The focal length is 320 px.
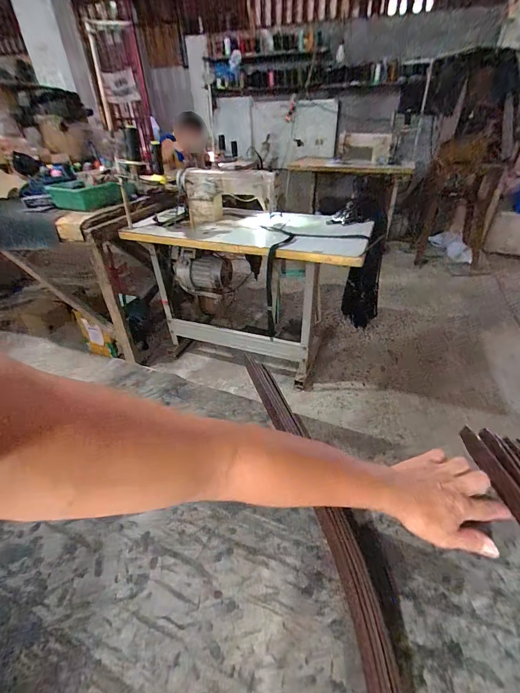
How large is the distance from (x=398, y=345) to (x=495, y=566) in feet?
5.553

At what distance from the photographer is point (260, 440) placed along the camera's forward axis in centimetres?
30.5

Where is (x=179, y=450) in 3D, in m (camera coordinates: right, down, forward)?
(-0.063, 0.082, 0.249)

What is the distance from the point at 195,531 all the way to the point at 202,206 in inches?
57.72

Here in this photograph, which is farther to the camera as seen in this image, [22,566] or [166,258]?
[166,258]

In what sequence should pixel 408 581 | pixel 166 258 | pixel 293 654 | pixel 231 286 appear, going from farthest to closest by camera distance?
pixel 231 286
pixel 166 258
pixel 408 581
pixel 293 654

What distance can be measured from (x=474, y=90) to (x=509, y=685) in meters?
2.772

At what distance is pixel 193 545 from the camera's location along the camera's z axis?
377mm

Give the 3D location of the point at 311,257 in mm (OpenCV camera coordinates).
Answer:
(193, -333, 1188)

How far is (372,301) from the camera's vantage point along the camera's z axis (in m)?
1.767

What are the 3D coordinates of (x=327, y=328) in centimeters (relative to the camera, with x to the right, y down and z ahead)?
(42.3, -11.3, 200.1)

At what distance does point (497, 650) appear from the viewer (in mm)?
306

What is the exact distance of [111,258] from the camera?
1897 mm

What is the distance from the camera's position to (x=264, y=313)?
7.079ft

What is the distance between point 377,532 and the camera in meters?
0.388

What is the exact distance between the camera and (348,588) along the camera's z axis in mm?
347

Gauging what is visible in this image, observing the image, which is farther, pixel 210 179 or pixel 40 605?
pixel 210 179

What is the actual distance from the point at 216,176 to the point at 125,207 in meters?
0.412

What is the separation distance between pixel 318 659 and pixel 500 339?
2230 mm

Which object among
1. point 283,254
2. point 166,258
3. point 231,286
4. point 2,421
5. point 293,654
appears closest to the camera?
point 2,421

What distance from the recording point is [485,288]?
7.857ft

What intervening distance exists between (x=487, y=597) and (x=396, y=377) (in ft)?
4.824
